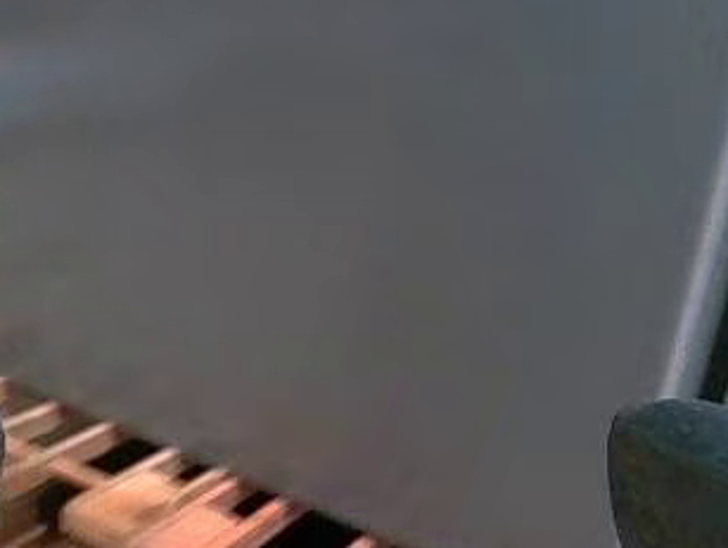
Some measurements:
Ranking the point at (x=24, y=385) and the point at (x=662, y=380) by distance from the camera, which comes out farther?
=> point at (x=24, y=385)
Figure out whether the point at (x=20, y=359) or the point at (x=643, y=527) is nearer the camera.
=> point at (x=643, y=527)
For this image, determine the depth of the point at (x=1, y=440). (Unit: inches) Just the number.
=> 3.8
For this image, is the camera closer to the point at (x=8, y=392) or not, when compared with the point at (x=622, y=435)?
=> no
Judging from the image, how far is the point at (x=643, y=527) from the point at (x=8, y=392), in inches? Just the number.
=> 23.2
